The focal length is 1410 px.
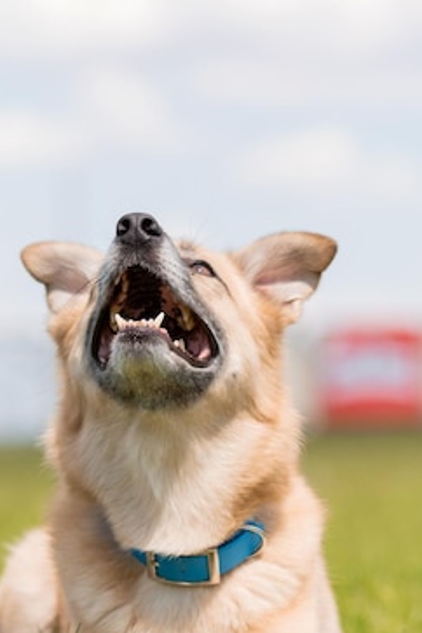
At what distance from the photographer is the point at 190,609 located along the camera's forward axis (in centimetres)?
446

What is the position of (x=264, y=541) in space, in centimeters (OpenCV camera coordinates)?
(18, 75, 465)

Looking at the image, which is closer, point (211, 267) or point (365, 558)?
point (211, 267)

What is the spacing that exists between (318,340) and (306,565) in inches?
1220

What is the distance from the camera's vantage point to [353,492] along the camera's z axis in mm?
17270

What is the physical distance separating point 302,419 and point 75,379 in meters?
0.81

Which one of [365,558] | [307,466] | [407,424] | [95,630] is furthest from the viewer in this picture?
[407,424]

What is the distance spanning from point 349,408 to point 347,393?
1.34 ft

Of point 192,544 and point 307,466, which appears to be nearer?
point 192,544

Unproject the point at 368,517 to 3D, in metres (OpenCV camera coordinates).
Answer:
(1.56, 1.98, 13.87)

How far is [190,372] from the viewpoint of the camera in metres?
4.53

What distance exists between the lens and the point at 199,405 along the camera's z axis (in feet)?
15.2

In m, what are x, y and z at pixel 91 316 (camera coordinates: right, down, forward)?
(-0.40, 0.00, 4.71)

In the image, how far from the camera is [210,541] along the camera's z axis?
181 inches

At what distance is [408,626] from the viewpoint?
6.71 m

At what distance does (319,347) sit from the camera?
117ft

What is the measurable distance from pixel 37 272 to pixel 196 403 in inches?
37.0

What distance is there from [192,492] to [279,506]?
1.06ft

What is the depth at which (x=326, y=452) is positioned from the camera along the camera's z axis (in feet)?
89.1

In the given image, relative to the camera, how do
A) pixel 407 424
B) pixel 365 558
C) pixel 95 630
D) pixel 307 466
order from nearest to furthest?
pixel 95 630 < pixel 365 558 < pixel 307 466 < pixel 407 424

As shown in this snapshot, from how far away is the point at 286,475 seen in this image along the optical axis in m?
4.75

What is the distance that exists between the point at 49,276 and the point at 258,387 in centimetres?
97
